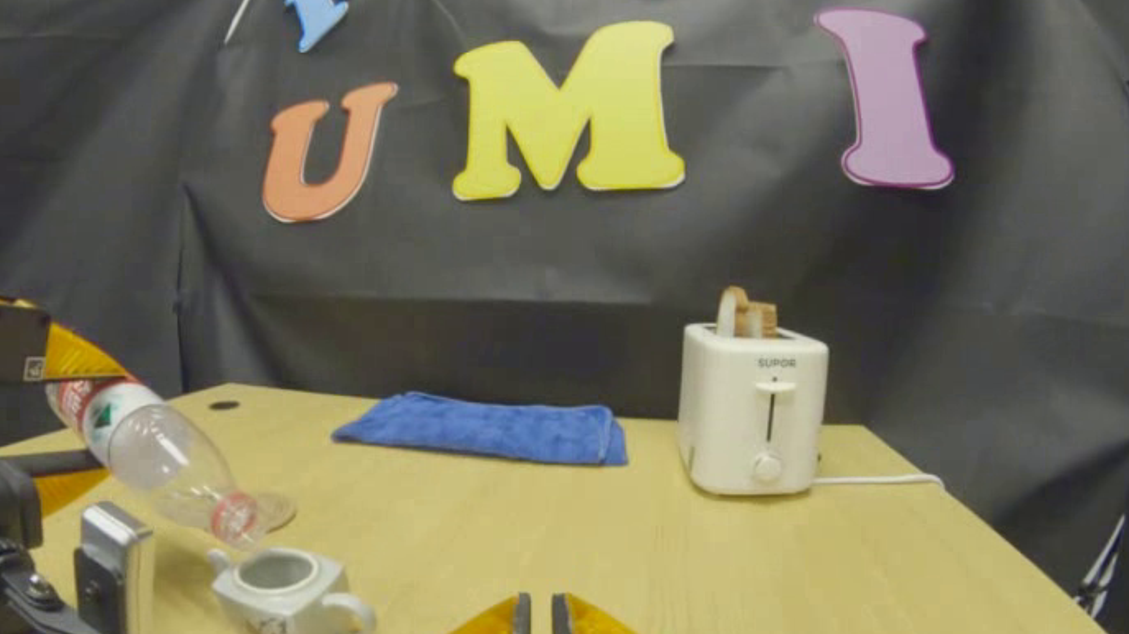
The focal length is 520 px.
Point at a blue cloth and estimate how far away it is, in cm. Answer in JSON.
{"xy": [424, 422], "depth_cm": 63.4}
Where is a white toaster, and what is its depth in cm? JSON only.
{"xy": [753, 373], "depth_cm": 42.7}
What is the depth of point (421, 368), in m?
0.809
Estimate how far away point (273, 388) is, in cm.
88.8
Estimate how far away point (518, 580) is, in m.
0.331
